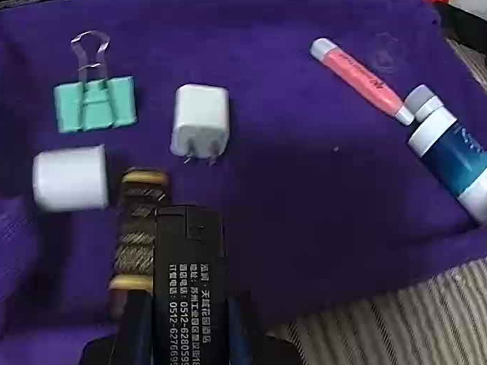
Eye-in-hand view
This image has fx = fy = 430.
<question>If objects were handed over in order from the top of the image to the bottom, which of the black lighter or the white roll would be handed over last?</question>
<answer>The black lighter.</answer>
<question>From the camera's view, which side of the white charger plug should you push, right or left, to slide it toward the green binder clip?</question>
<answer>Right.</answer>
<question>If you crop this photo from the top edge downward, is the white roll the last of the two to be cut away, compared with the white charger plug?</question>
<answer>Yes.</answer>
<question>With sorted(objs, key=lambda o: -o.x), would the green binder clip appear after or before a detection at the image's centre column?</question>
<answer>After.</answer>
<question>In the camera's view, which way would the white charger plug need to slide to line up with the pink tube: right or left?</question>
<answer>Right.</answer>
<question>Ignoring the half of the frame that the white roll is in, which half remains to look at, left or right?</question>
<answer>Right.</answer>
